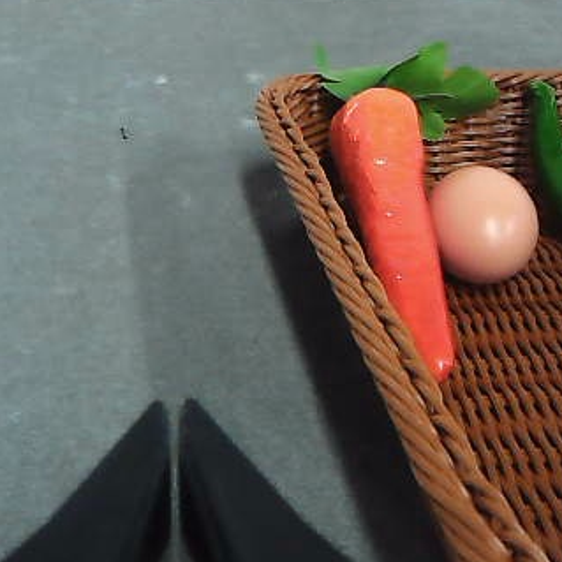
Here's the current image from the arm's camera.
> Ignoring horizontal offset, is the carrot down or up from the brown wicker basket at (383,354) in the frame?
up
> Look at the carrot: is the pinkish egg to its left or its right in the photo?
right
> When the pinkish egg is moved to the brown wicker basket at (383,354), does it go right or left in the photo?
left
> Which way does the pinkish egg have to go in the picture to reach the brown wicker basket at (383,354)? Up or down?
down
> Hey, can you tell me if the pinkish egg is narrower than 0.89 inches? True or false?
false
